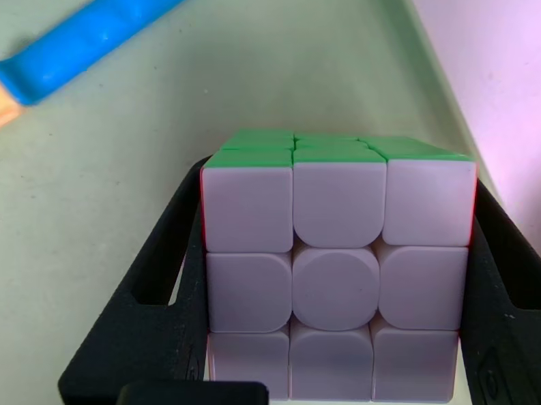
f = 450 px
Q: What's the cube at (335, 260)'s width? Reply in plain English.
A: 2.0 centimeters, roughly.
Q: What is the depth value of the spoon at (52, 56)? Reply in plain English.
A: Somewhere near 13.0 centimeters.
